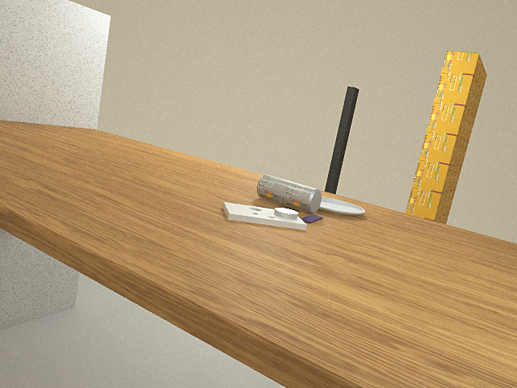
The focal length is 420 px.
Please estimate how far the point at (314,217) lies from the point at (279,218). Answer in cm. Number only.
12.1
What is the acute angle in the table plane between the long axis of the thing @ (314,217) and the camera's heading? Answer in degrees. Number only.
26
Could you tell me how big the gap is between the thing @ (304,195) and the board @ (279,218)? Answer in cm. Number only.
5.4
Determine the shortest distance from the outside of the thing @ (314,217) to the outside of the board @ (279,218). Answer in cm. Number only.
0.6
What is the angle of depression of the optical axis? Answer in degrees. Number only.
10
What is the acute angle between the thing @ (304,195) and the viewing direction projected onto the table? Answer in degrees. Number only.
56
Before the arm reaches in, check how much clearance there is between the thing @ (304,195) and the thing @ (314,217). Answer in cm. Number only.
0.6
